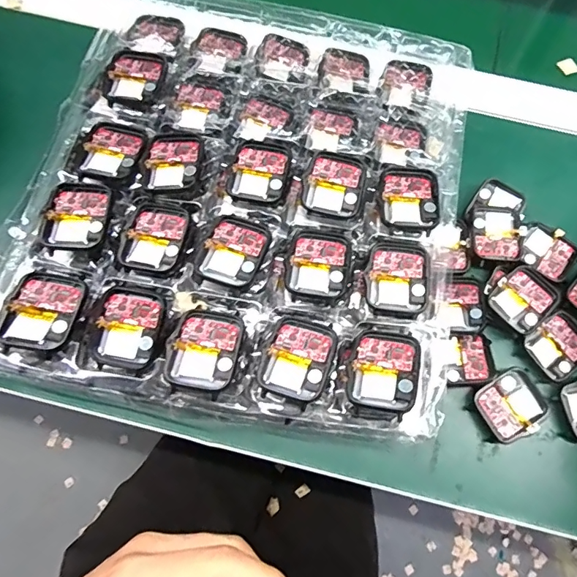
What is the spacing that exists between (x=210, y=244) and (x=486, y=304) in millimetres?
187

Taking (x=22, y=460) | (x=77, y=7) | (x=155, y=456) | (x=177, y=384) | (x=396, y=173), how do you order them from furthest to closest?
(x=22, y=460) > (x=155, y=456) > (x=77, y=7) > (x=396, y=173) > (x=177, y=384)

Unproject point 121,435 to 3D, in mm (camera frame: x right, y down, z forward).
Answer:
(-342, 300, 975)

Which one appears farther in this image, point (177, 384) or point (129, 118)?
point (129, 118)

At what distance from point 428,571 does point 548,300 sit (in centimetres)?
82.1

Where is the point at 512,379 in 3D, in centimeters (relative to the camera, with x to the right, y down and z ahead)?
(14.8, 6.0, 28.4)

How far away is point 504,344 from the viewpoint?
11.90 inches

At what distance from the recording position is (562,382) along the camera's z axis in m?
0.280

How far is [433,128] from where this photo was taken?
0.297 m

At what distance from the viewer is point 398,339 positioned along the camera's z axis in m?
0.247

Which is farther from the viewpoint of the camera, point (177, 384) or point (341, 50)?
point (341, 50)

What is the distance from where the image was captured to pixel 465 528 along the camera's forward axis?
35.57 inches

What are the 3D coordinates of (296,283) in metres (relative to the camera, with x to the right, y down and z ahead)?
(0.005, -0.004, 0.263)

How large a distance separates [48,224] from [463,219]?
27.5 centimetres

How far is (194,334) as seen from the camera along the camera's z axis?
254 mm

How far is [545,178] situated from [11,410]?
3.502ft

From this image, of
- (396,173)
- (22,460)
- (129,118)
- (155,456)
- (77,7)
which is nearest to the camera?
(396,173)

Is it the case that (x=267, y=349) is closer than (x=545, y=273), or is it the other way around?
(x=267, y=349)

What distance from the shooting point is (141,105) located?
299mm

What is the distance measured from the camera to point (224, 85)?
1.027ft

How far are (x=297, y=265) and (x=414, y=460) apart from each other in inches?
5.78

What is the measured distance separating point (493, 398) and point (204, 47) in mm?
322

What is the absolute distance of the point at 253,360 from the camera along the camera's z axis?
24.8cm
